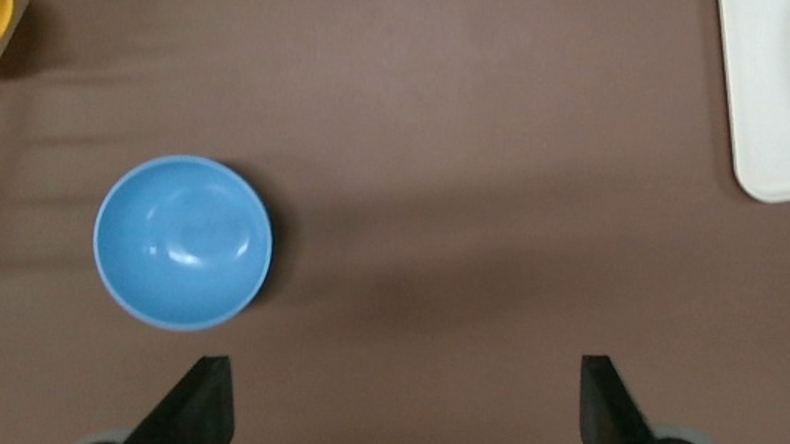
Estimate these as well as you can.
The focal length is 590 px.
Q1. Relative to my gripper, is the blue bowl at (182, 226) on the left or the right? Reply in plain English.
A1. left

Q2. How far is the blue bowl beyond where the jaws currently end, along the gripper axis, in centimetres? Reply in plain English.
A2. Approx. 31.8 cm.

